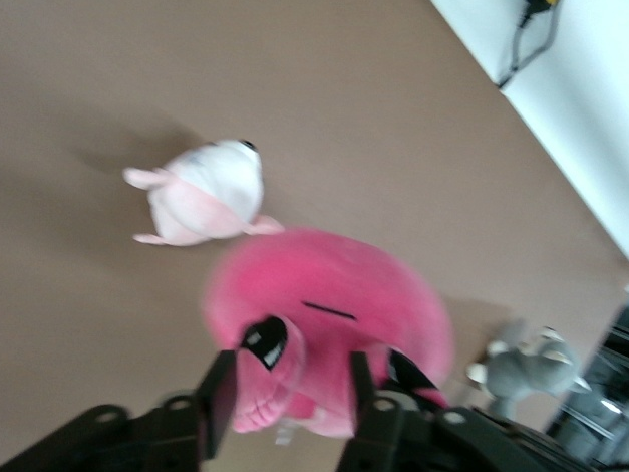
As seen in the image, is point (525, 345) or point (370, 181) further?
point (525, 345)

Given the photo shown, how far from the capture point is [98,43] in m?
0.451

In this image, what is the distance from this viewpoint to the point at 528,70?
727 millimetres

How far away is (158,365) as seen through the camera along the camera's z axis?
0.573m

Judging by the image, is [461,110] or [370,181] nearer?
[370,181]

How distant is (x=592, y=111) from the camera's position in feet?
2.659

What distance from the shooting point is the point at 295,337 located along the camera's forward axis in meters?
0.189

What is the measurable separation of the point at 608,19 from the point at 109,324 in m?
1.002

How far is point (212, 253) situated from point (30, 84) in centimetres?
29.0

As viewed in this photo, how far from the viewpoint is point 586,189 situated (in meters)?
0.886

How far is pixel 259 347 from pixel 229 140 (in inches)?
16.46

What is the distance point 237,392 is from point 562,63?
88.5 cm

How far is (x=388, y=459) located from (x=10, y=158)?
53.0cm

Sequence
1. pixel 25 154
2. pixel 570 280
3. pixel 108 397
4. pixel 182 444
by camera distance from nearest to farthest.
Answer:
pixel 182 444 < pixel 25 154 < pixel 108 397 < pixel 570 280

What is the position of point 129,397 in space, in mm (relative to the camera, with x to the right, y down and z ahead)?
(-272, 237, 567)

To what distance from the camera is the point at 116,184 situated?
0.495 meters

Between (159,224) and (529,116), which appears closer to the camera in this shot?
(159,224)

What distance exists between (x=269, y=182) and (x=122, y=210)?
20.1cm

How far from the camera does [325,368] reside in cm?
19.5

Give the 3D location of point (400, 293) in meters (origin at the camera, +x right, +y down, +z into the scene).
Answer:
(0.048, 0.032, 0.214)

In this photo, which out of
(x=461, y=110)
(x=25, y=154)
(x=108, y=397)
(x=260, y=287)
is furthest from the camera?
(x=461, y=110)

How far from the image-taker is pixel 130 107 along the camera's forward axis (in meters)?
0.481

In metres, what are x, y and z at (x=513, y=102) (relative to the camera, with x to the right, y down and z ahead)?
(0.376, -0.252, 0.732)
